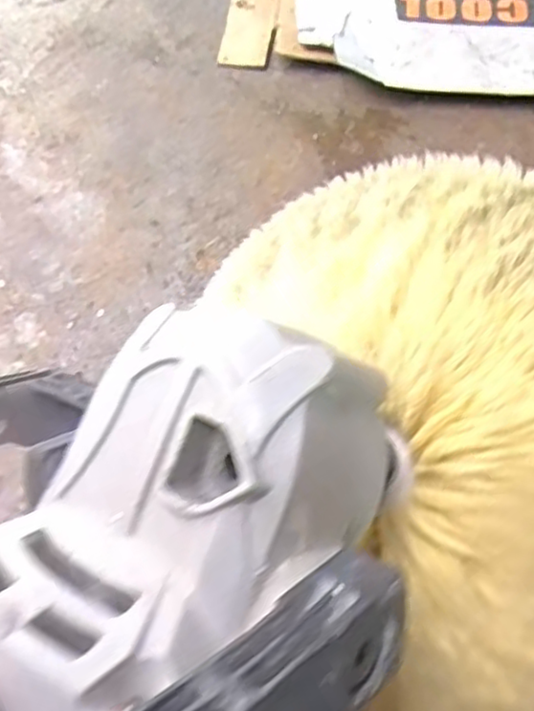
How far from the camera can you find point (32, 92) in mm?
1053

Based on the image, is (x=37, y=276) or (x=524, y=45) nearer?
(x=37, y=276)

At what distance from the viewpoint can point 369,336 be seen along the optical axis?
0.798 ft

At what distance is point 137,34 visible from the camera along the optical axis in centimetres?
111.6

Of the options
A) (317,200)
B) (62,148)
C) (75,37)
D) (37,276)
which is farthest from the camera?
(75,37)

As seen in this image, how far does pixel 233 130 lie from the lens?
101.8 centimetres

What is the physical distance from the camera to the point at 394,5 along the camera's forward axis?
3.633 feet

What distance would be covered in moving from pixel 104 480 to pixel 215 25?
1.106m

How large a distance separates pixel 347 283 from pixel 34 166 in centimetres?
85.8

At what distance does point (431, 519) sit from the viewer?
22.1cm

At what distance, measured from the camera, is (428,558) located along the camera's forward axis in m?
0.219

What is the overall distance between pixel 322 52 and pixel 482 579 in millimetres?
974

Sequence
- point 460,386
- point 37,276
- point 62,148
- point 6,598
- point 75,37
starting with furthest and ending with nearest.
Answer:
1. point 75,37
2. point 62,148
3. point 37,276
4. point 460,386
5. point 6,598

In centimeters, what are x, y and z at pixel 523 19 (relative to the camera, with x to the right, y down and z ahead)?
(43.0, -56.2, 111.4)

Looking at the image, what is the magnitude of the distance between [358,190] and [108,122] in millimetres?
865

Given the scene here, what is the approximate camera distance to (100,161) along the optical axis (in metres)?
0.993

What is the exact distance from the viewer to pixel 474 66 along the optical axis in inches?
40.61

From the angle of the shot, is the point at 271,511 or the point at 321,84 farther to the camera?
the point at 321,84

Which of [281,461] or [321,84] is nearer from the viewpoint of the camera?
[281,461]

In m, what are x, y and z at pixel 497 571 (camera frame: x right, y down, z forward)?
(0.066, 0.062, 0.207)

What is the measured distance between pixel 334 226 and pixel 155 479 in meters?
0.142

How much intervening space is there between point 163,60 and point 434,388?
3.324 ft

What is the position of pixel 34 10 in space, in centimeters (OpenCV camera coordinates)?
(-39.9, -59.4, 115.4)
